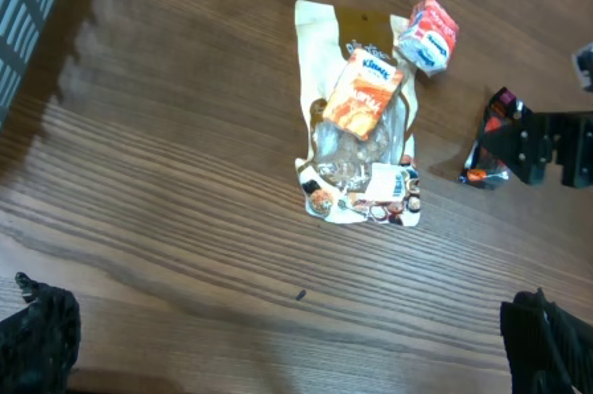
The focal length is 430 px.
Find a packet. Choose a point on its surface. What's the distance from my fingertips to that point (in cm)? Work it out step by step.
Where the fingertips would meet: pixel (289, 317), depth: about 9.5 cm
Packet: pixel (359, 176), depth: about 43.4 cm
Ahead = object depth - fingertip depth = 43.4 - 9.5 = 33.9 cm
Right of the fingertips: about 6.7 cm
Down from the fingertips: about -2.2 cm
Total distance = sqrt(ahead^2 + right^2 + down^2) = sqrt(33.9^2 + 6.7^2 + (-2.2)^2) = 34.6 cm
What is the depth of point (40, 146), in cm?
36.4
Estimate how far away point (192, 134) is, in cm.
40.6
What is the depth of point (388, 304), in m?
0.478
